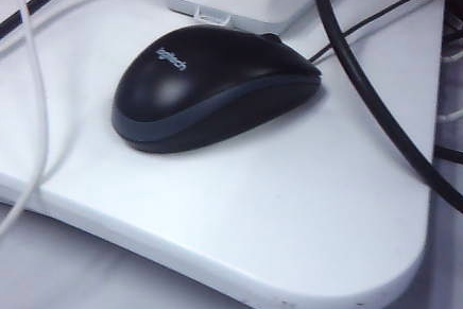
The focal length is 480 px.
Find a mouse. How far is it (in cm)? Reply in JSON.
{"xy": [212, 84], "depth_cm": 20.7}
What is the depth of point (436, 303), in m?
0.232
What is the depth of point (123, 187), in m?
0.198
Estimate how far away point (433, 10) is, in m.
0.343
